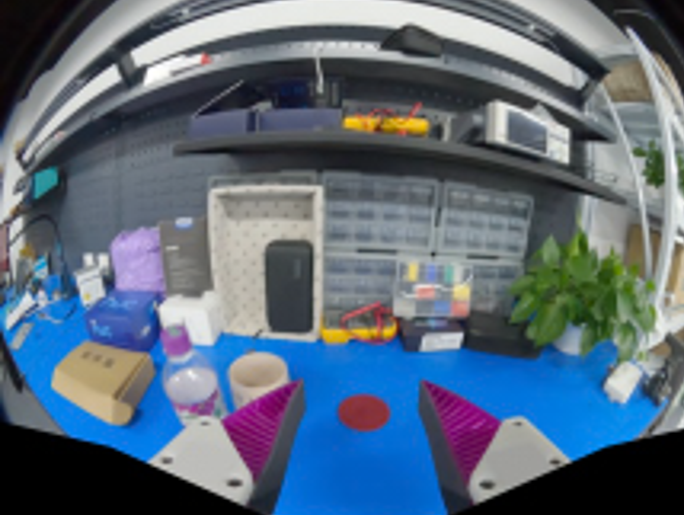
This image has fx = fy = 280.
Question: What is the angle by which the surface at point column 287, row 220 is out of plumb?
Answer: approx. 1°

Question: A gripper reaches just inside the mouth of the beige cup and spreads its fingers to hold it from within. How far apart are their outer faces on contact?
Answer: approx. 8.5 centimeters

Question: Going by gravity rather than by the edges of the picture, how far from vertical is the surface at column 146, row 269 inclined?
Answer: approx. 9°

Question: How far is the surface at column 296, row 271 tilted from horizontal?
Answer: approx. 89°

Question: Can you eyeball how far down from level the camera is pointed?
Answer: approx. 16°

